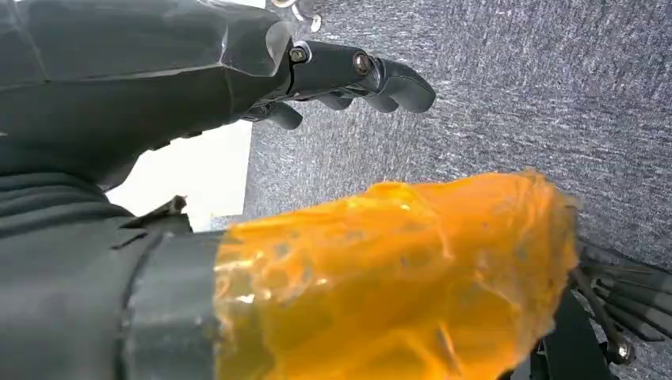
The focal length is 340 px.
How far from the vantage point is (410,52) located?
0.592 meters

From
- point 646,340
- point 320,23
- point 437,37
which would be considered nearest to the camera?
point 646,340

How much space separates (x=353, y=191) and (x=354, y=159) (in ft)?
0.229

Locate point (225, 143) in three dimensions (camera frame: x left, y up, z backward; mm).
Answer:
(347, 144, -1011)

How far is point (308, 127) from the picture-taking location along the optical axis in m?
0.840

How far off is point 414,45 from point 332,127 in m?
0.264

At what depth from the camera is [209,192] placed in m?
1.020

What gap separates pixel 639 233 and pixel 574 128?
146 mm

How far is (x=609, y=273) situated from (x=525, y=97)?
0.249 m

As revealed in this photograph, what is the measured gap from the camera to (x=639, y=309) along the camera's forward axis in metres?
0.396

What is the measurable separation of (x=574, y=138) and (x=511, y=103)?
95 mm

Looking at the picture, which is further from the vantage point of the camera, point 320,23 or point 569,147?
point 320,23

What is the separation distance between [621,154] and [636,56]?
0.112 meters

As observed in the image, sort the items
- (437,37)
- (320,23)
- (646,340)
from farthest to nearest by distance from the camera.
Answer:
(320,23) → (437,37) → (646,340)

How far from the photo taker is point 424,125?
1.955 feet

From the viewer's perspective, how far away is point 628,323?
1.314 ft

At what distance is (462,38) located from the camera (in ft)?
1.711

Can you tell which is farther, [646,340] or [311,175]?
[311,175]

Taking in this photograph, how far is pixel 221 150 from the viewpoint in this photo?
101.0cm

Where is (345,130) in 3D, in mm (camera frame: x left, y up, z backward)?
(-7, 135, -746)

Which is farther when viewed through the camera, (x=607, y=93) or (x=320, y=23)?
(x=320, y=23)

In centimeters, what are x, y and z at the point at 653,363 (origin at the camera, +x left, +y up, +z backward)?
(-38.5, -21.3, -41.7)

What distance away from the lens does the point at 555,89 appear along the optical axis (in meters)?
0.443
